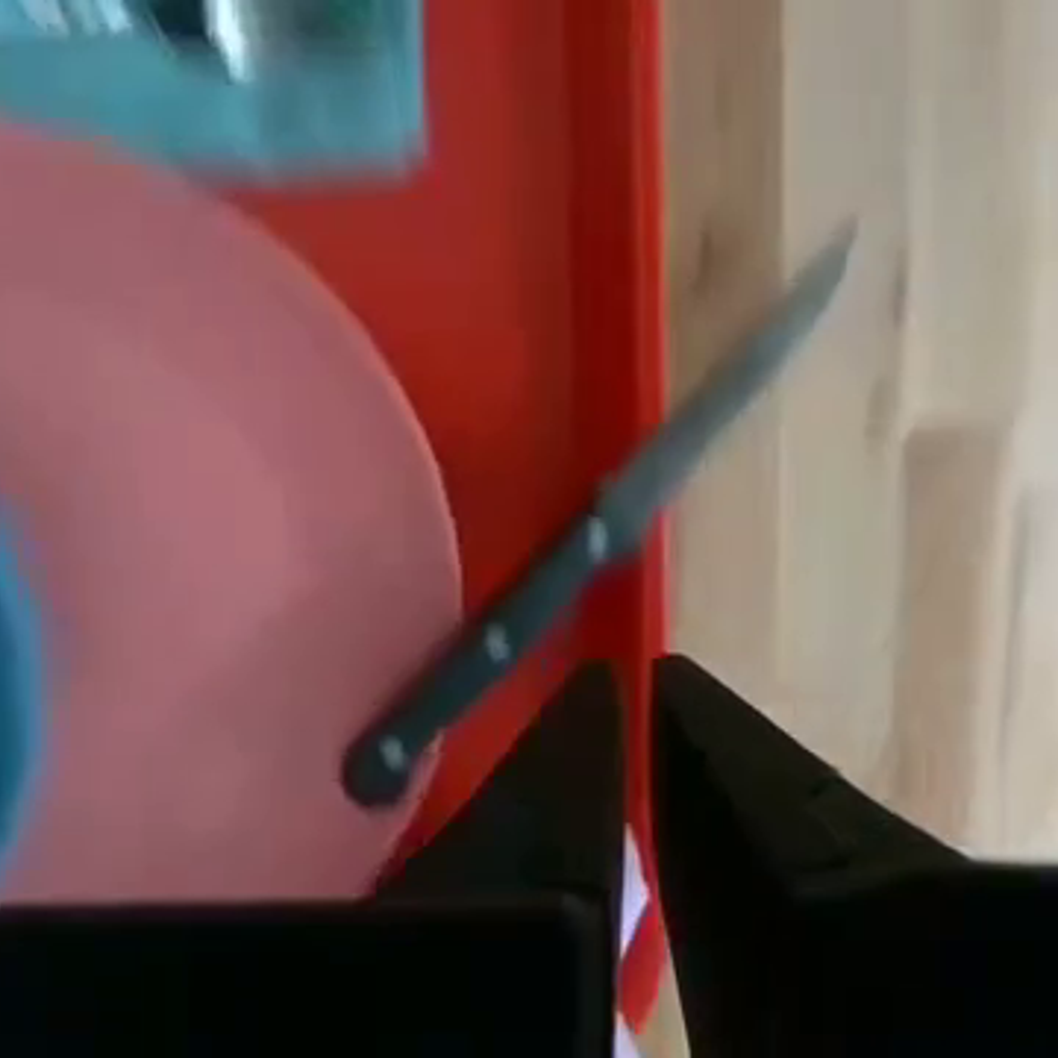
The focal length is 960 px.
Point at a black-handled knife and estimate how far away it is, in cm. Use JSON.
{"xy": [606, 533], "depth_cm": 27.5}
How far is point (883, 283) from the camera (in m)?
0.298
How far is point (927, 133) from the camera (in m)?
0.292
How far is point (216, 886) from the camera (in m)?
0.266
